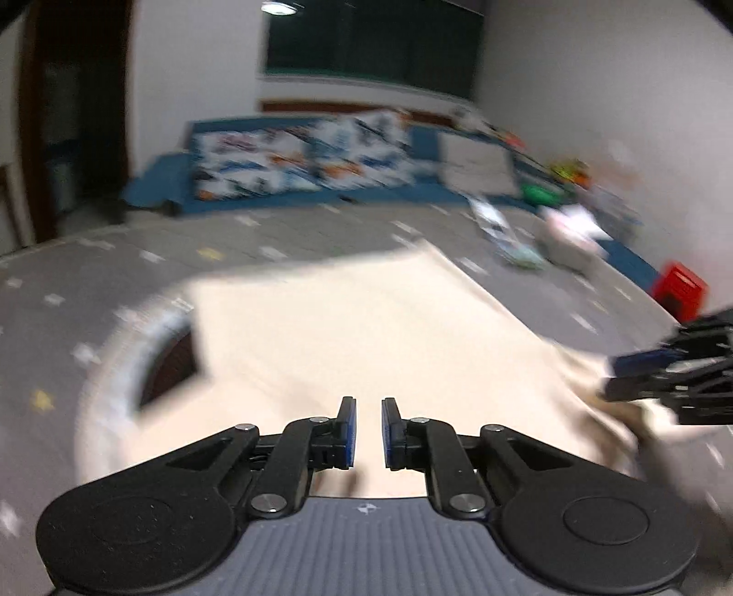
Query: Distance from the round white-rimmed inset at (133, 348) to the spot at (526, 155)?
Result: That's roughly 283.0 centimetres.
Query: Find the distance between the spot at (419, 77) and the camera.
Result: About 240.6 centimetres from the camera.
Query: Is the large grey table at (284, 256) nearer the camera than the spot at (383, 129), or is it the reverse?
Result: Going with the large grey table at (284, 256).
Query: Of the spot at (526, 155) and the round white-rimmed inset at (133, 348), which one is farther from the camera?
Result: The spot at (526, 155) is the farther one.
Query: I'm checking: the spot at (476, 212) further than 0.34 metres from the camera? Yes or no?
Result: yes
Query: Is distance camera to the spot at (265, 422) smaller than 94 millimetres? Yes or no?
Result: no
